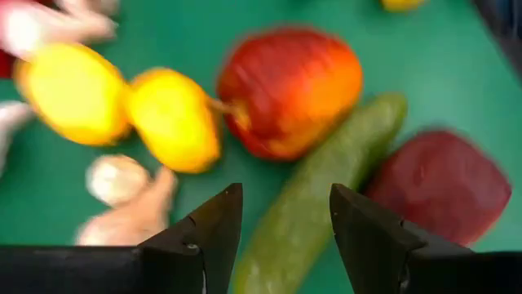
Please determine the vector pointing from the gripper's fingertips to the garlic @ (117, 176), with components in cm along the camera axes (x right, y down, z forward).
(-9.2, -0.4, 3.8)
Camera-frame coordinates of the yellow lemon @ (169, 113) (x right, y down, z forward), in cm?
(-5.2, -2.0, 14.6)
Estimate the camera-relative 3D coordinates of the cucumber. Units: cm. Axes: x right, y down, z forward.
(1.5, 4.3, 13.6)
